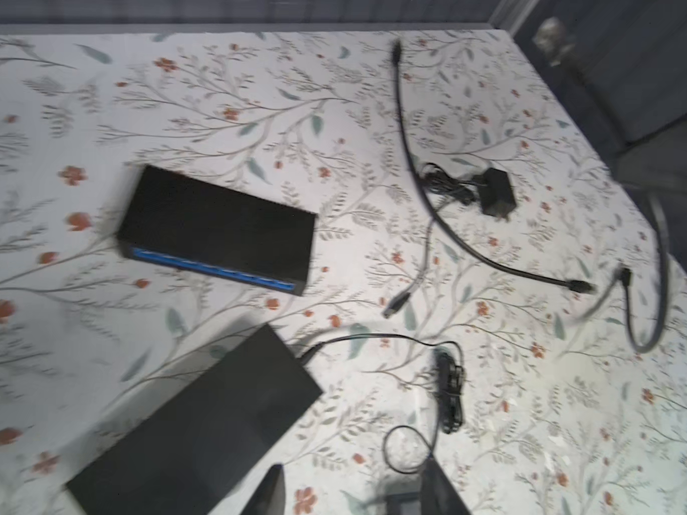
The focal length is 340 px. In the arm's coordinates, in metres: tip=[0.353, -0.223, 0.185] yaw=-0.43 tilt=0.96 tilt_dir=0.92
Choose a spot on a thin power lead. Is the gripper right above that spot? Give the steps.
Thin power lead: at (449, 394)
Where the gripper would land: (276, 475)
Offset right in the image ≈ 0.143 m
Offset up in the image ≈ 0.058 m
Image right, in the arm's axes = (cos(yaw), sin(yaw)) = (cos(-0.43), sin(-0.43)) = (0.909, -0.417)
Image up, in the arm's axes = (-sin(yaw), cos(yaw)) = (0.417, 0.909)
Move = offset right × image right + offset up × image up = 0.143 × (0.909, -0.417) + 0.058 × (0.417, 0.909) = (0.154, -0.007) m
Target = tip + move = (0.353, -0.223) + (0.154, -0.007) = (0.507, -0.230) m
Length of the move = √(0.154² + (-0.007)²) = 0.154 m
Lined up (within 0.02 m)? 0.154 ≥ 0.02, so no
